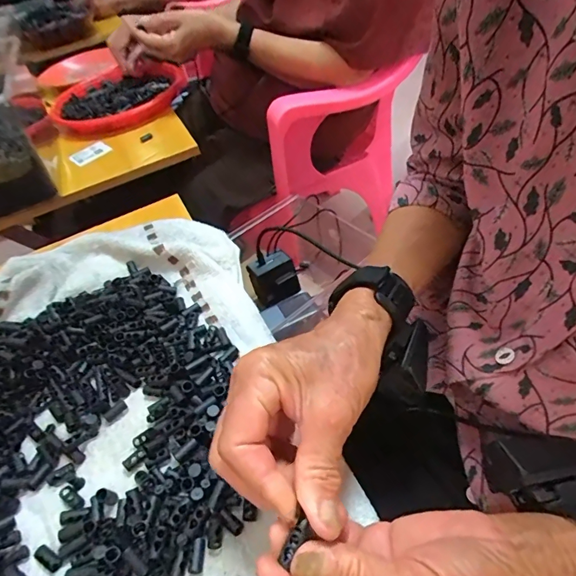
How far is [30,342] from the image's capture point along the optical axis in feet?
1.19

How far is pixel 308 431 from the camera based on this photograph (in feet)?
0.73

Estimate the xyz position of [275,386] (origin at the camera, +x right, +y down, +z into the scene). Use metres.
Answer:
(-0.007, 0.052, 0.222)

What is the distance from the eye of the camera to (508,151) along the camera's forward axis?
0.27 metres

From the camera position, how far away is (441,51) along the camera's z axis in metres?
0.29

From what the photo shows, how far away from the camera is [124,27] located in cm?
78.8

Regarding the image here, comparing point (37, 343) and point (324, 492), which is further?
point (37, 343)

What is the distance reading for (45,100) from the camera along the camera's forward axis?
0.82 meters

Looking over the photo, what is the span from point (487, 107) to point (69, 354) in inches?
14.80

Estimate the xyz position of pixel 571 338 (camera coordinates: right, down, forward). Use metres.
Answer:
(0.179, 0.032, 0.264)

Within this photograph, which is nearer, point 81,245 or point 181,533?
point 181,533

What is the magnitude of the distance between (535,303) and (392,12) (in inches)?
22.59

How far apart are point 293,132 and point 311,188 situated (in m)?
0.17

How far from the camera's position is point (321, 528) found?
7.94 inches

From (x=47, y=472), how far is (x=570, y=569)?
33.3cm

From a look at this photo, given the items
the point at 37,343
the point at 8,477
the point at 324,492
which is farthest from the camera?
the point at 37,343

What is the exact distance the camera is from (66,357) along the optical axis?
14.61 inches

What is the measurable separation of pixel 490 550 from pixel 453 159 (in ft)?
0.88

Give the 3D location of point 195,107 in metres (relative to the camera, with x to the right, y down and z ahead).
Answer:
(-0.192, -0.374, 0.869)

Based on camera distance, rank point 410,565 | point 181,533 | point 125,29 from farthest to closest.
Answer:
point 125,29
point 181,533
point 410,565

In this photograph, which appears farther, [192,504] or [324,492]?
[192,504]

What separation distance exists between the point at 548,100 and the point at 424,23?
1.797ft

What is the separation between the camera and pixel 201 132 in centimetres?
89.4
